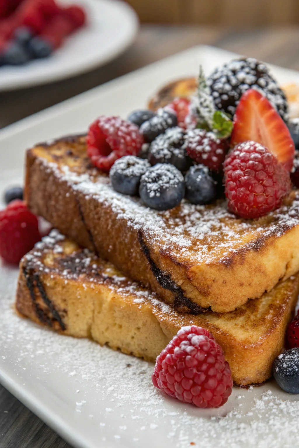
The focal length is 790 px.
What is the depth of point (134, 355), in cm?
24.8
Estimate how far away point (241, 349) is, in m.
0.23
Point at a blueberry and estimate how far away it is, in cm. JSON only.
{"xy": [170, 149], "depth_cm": 26.1}
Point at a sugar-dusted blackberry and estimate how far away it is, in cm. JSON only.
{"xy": [243, 81], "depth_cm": 27.0}
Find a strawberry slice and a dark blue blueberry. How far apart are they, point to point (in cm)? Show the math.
Strawberry slice: at (262, 127), depth ≈ 25.4 cm
Dark blue blueberry: at (161, 187), depth ≈ 24.7 cm
Offset across the image ≈ 3.8 cm
Depth offset = 25.4 − 24.7 = 0.7 cm
Straight-line distance = √(offset across the image² + depth offset²) = √(3.8² + 0.7²) = 3.9 cm
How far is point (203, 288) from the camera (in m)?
0.23
